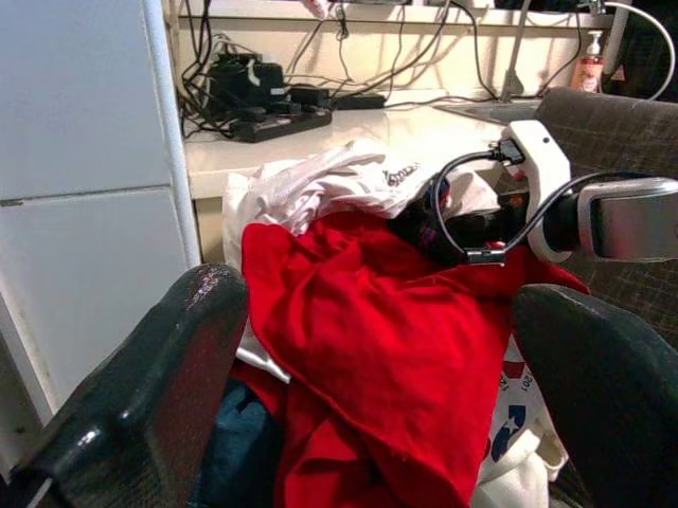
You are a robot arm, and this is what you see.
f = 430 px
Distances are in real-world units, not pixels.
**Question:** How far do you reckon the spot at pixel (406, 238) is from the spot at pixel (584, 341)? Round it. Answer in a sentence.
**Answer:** The distance of the spot at pixel (406, 238) from the spot at pixel (584, 341) is about 34 cm.

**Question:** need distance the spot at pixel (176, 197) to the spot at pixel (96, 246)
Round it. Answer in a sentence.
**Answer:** distance from the spot at pixel (176, 197) to the spot at pixel (96, 246) is roughly 7 cm

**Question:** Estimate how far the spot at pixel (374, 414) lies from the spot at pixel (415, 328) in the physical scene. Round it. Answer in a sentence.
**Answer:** A straight line from the spot at pixel (415, 328) to the spot at pixel (374, 414) would be 7 cm long.

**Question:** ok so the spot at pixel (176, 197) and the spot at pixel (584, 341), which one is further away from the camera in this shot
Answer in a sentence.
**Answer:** Measured from the camera, the farther of the spot at pixel (176, 197) and the spot at pixel (584, 341) is the spot at pixel (176, 197).

